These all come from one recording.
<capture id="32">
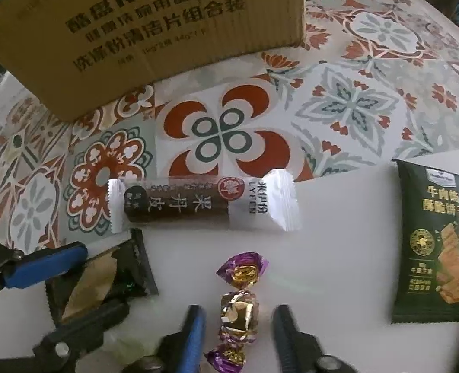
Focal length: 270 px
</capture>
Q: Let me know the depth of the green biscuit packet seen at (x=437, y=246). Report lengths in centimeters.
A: 10.0 centimeters
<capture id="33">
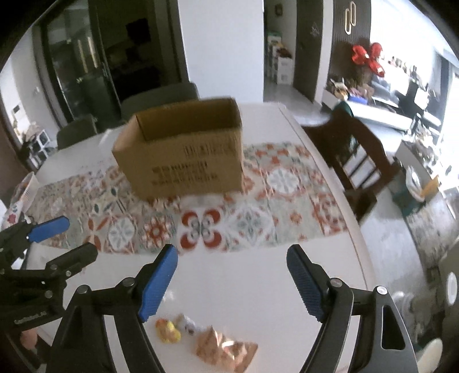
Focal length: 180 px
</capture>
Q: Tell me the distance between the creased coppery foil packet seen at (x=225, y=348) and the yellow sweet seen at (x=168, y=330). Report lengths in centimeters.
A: 9.0 centimeters
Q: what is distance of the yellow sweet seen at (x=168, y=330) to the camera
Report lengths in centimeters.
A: 19.4 centimeters
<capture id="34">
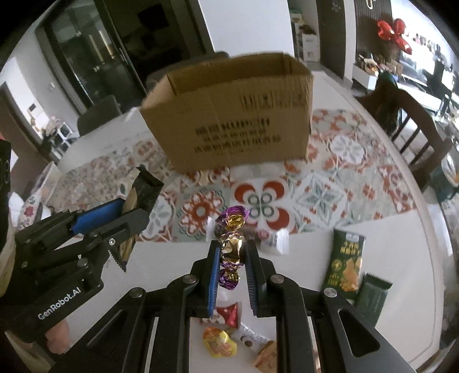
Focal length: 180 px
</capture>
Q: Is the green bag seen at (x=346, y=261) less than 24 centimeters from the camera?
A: Yep
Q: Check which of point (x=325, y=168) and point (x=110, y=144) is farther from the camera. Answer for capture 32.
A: Point (x=110, y=144)
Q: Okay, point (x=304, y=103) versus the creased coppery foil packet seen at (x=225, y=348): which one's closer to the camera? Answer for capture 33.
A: The creased coppery foil packet seen at (x=225, y=348)
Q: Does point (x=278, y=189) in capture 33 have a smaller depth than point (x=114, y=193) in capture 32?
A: Nope
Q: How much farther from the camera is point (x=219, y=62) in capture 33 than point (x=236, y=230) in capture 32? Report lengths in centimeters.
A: 90.0 centimeters
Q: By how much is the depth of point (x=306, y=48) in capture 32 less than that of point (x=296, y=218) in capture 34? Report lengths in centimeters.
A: 3.1 centimeters
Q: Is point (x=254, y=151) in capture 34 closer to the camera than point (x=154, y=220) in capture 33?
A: Yep
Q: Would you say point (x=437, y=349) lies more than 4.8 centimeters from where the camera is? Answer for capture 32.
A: Yep
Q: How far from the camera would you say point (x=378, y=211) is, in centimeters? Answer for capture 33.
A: 109.3 centimeters
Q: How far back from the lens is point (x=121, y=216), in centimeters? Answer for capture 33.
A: 34.4 centimeters
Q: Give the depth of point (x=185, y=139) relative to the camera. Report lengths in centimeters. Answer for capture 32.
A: 17.5 centimeters
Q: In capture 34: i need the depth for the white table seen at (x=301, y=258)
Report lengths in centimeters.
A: 19.8 centimeters
